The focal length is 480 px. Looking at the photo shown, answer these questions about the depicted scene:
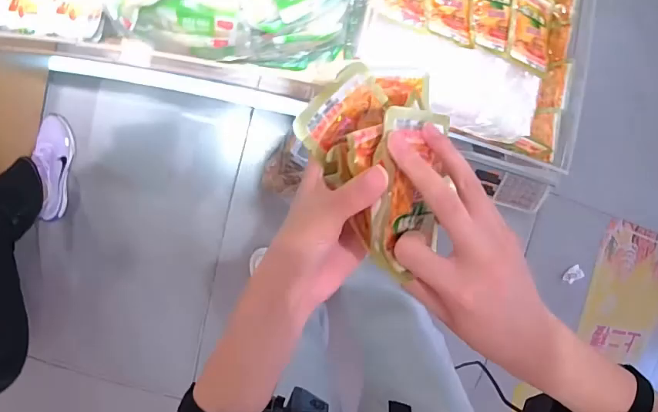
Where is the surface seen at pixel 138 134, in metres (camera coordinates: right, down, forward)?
(-0.466, -0.180, 1.093)

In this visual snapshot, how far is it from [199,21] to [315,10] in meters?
0.111

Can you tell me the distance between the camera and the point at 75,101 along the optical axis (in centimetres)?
103.5

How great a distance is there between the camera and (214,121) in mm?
1144

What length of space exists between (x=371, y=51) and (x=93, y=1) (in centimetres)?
29.9

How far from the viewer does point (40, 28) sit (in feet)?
1.389

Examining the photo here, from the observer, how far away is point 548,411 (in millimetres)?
312

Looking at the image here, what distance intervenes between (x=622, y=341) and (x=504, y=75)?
143.3 centimetres

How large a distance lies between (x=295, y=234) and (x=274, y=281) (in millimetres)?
33

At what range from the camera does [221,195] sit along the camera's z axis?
3.832ft

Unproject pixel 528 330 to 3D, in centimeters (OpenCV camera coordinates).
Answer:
(12.3, 7.4, 26.4)

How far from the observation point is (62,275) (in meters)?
1.130

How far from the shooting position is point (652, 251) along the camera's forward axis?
4.594ft

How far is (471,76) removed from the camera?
0.528 meters

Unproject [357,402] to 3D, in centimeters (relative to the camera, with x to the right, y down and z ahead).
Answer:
(4.7, 30.9, 70.4)

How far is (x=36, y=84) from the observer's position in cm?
94.0
